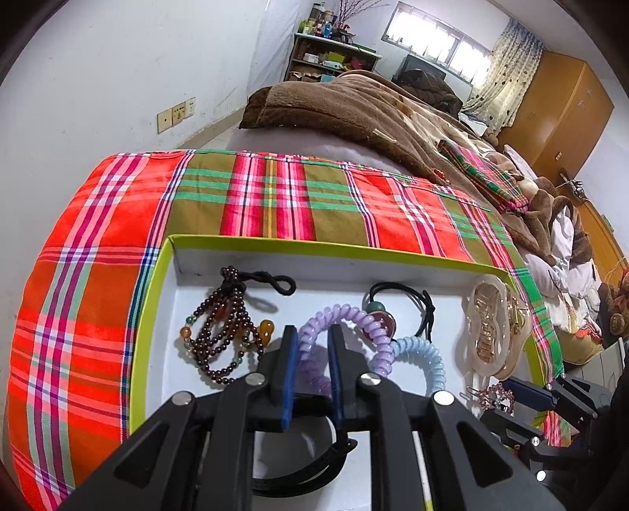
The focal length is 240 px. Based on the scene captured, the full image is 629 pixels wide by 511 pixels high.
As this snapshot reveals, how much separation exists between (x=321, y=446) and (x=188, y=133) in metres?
1.229

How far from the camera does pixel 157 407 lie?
84 mm

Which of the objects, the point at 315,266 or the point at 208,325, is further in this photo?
the point at 315,266

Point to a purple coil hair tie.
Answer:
(353, 318)

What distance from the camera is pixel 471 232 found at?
0.845 ft

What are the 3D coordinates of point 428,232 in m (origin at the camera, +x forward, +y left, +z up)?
(0.208, -0.111, 0.035)

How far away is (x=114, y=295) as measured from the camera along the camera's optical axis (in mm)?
111

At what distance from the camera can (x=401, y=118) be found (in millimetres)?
487

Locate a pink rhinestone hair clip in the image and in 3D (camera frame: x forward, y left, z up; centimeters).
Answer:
[491, 396], at (12.8, -13.9, -9.7)

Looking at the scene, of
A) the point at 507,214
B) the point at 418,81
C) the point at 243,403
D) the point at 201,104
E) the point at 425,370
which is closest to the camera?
the point at 243,403

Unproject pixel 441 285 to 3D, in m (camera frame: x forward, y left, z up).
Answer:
(0.176, -0.106, -0.013)

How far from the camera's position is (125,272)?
120 millimetres

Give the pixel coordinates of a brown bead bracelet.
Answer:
(224, 338)

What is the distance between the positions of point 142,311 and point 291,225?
117 mm

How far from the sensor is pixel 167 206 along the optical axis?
0.153m

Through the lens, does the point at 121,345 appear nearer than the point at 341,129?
Yes

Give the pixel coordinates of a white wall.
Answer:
(98, 79)

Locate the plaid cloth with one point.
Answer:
(98,315)

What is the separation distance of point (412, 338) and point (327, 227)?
0.323 feet

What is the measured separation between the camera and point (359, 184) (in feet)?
0.763

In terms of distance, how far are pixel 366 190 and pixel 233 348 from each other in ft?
0.627

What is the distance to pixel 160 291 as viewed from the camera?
103mm
